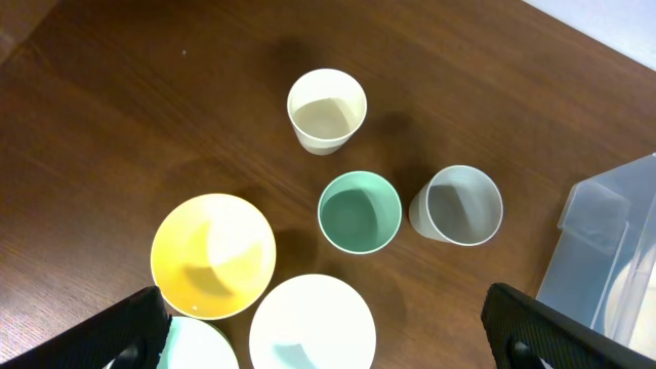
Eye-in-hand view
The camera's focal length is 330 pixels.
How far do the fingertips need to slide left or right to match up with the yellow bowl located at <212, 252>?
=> For the fingers to line up with the yellow bowl located at <212, 252>, the hand should shift 12.8 cm left.
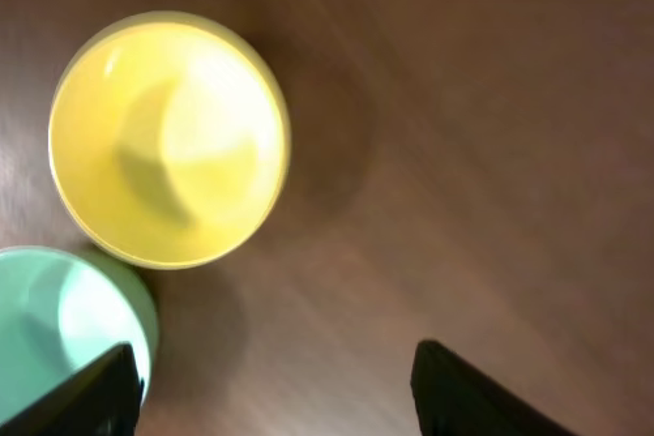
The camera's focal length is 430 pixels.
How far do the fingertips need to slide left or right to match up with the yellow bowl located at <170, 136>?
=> For the fingers to line up with the yellow bowl located at <170, 136>, the hand should shift 6.6 cm left.
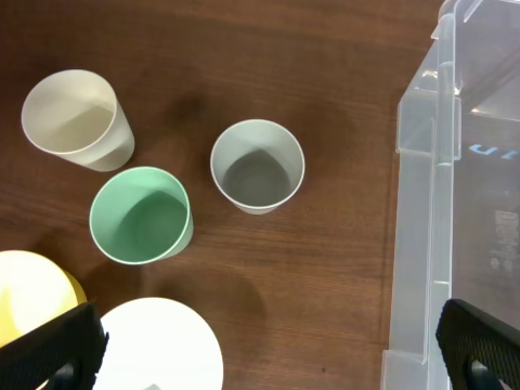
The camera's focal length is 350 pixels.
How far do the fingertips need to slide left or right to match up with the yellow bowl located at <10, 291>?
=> For the fingers to line up with the yellow bowl located at <10, 291>, the hand should shift 25.0 cm left.
